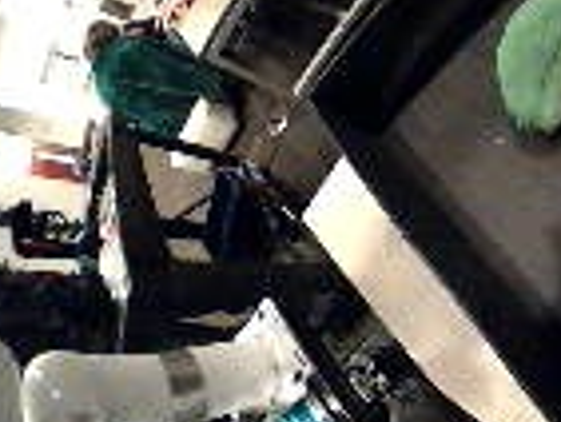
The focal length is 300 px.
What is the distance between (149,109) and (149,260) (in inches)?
60.22

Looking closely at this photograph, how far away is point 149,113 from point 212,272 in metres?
1.568

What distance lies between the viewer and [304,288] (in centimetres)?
78.0

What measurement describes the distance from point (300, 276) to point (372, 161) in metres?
0.530

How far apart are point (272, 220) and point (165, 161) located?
2.001 m

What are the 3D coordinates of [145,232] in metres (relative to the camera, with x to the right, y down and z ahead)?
(-0.297, 0.043, 0.657)

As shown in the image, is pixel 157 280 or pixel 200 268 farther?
pixel 200 268

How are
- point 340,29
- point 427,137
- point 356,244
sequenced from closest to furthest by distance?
point 427,137 → point 356,244 → point 340,29

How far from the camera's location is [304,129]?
1.557 m

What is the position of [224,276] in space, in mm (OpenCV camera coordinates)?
(-120, 134, 635)

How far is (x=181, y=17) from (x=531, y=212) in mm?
1962

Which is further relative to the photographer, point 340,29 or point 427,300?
point 340,29

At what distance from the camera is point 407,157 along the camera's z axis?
0.359 m

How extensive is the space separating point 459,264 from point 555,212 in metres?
0.129

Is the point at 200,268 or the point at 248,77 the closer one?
the point at 200,268

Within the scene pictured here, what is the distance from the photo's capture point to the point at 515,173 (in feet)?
0.820

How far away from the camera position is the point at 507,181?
256 millimetres

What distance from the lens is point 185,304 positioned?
1.948ft

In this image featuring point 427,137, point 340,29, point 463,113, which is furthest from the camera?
point 340,29

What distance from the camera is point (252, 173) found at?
1.376 meters

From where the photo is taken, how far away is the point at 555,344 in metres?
0.180

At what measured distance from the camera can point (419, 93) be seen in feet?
1.169

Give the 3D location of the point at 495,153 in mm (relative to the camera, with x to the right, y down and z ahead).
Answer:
(230, -70, 270)
